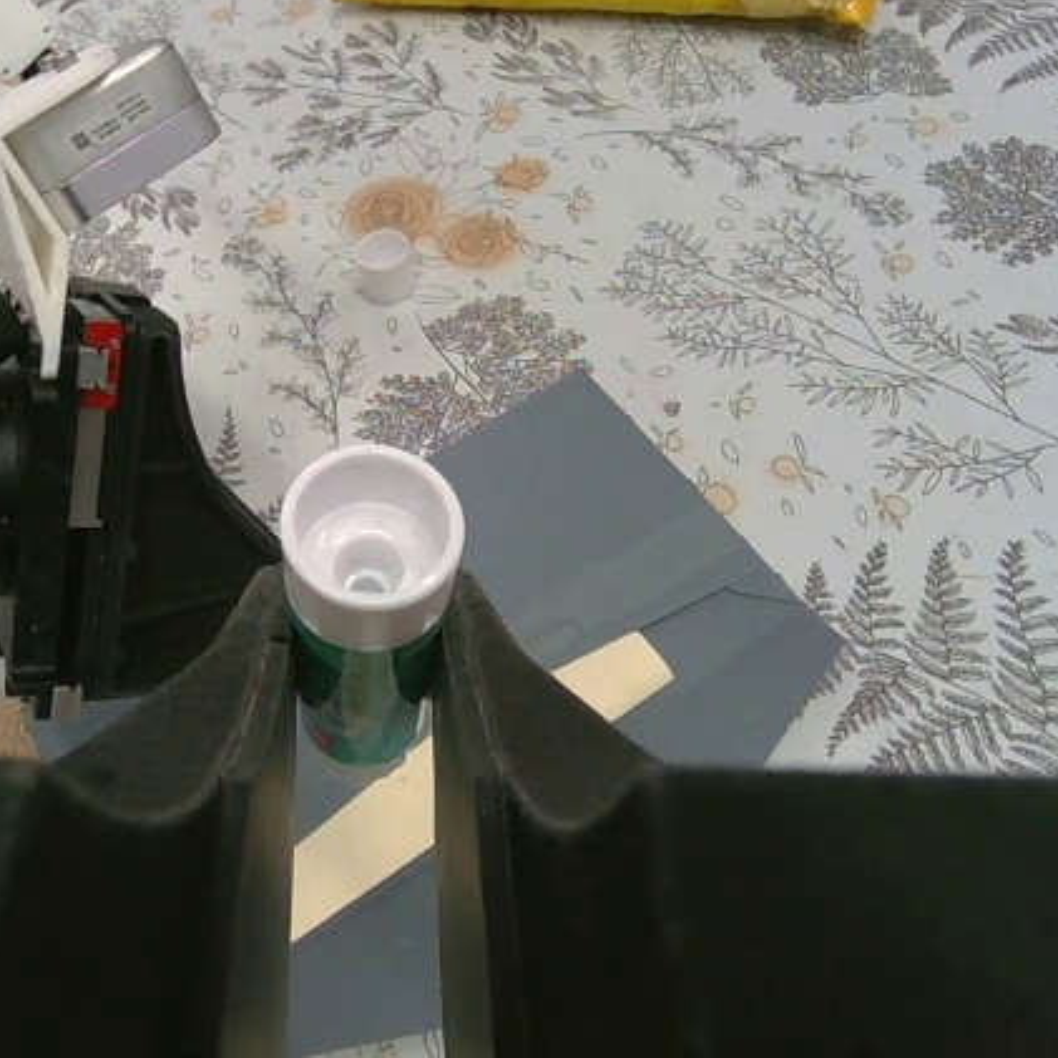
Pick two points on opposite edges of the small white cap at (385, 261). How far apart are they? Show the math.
Actual size ≈ 2.8 cm
Edges: (379, 229), (394, 303)
Size in pixels = √((394 − 379)² + (303 − 229)²) = 76 px
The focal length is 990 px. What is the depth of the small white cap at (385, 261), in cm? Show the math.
Distance from the camera = focal length × actual size / size in pixels = 990 × 2.8 / 76 = 36.5 cm
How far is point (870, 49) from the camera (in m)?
0.406
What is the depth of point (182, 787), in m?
0.072
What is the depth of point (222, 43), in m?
0.486
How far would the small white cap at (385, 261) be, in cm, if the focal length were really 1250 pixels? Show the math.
Distance from the camera = focal length × actual size / size in pixels = 1250 × 2.8 / 76 = 46.1 cm
